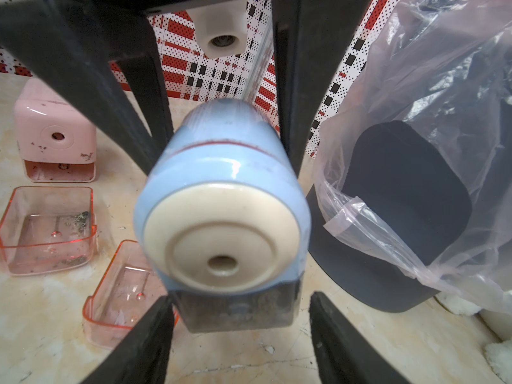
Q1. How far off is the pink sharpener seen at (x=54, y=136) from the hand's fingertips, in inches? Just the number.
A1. 8.3

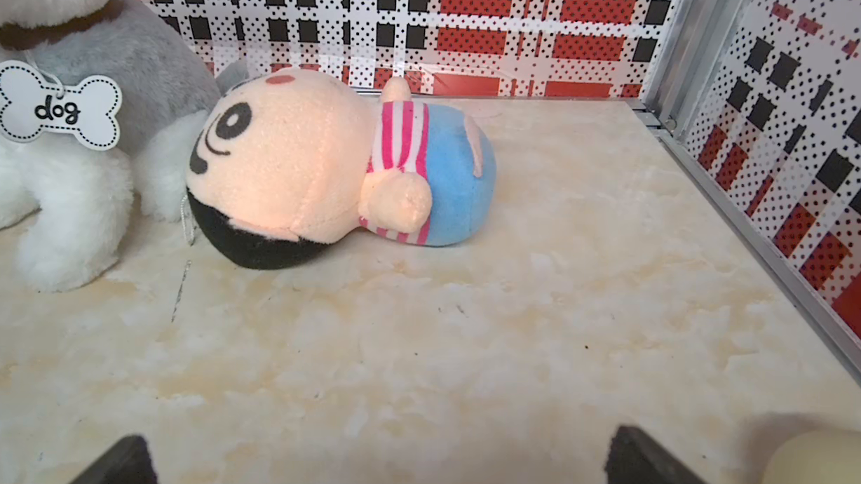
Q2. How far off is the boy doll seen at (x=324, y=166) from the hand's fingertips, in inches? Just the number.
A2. 6.3

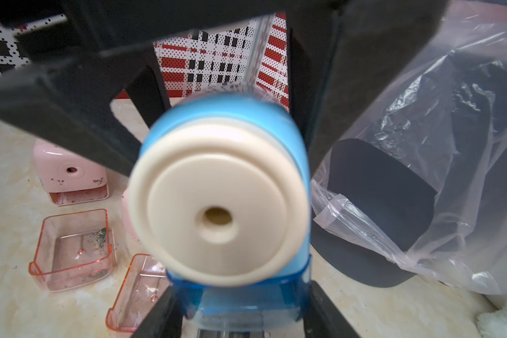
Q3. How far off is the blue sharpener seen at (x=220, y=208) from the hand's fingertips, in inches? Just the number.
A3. 2.3

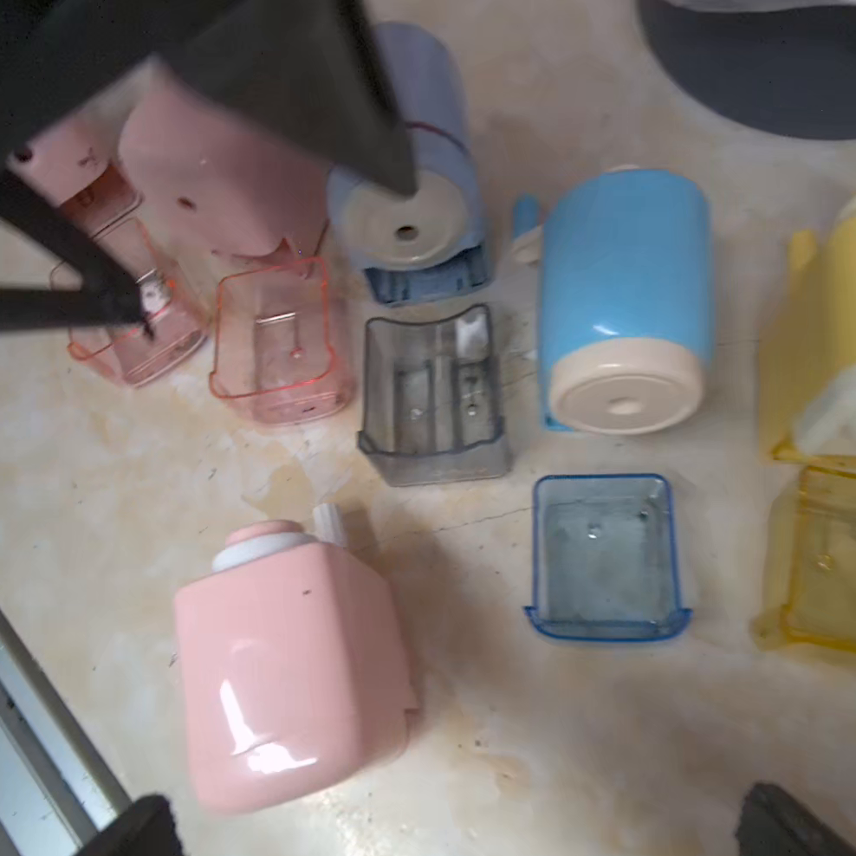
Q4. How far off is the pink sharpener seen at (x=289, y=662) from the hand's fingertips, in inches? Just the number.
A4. 3.4

